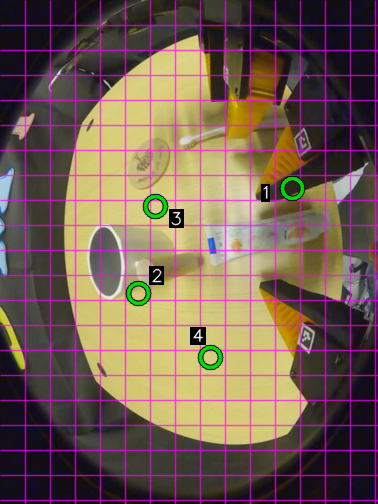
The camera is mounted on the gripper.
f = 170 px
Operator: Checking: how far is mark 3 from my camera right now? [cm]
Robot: about 25.1 centimeters
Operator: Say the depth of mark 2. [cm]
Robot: about 27.3 centimeters
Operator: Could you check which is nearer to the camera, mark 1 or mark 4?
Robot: mark 1
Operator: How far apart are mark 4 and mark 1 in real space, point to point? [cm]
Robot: about 24.5 centimeters
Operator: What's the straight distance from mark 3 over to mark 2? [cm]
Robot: about 15.2 centimeters
